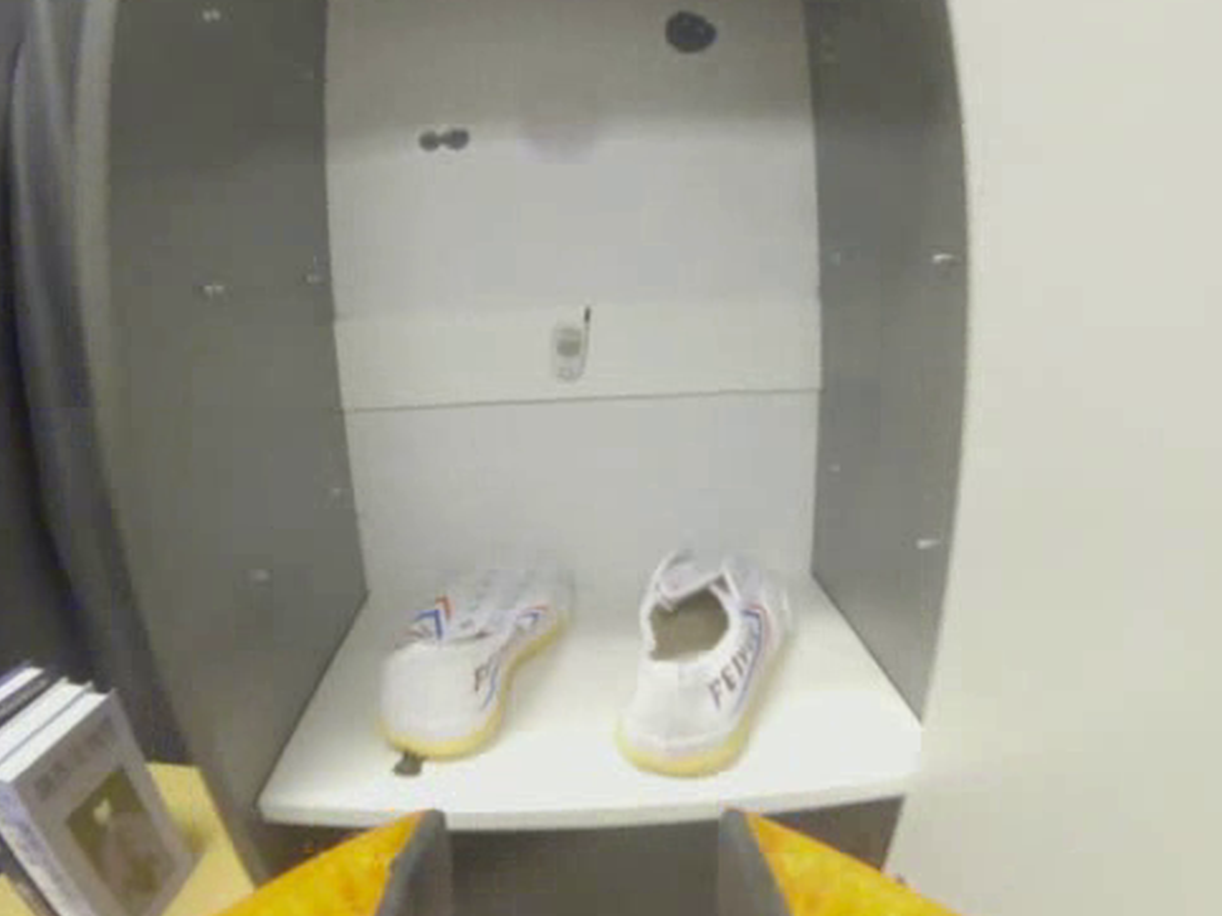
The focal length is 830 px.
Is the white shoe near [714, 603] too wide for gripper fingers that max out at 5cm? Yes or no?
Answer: Yes
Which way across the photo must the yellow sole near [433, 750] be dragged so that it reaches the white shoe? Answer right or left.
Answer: Right
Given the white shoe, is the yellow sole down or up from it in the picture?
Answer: Down
